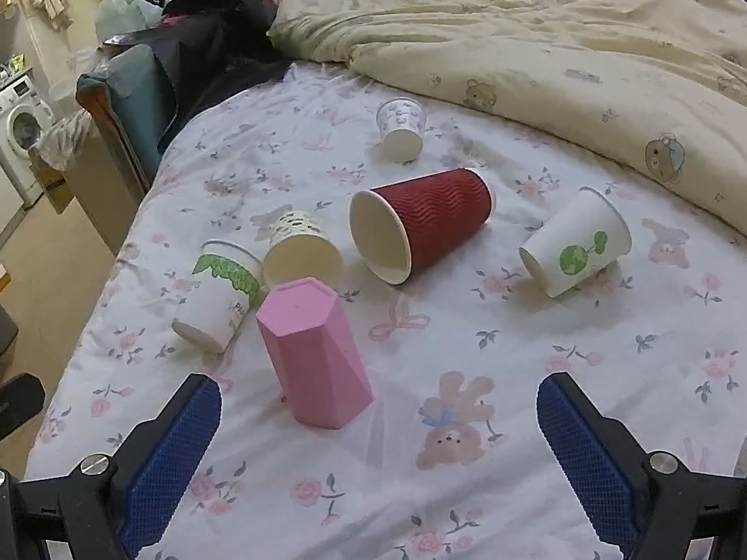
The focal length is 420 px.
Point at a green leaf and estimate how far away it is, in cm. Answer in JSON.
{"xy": [572, 260], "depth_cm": 30.3}
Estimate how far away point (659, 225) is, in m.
0.348
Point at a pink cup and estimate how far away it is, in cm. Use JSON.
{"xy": [303, 324], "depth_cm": 23.9}
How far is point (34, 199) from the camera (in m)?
2.090
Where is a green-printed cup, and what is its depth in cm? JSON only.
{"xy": [213, 312], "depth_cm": 32.1}
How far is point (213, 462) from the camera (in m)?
0.264
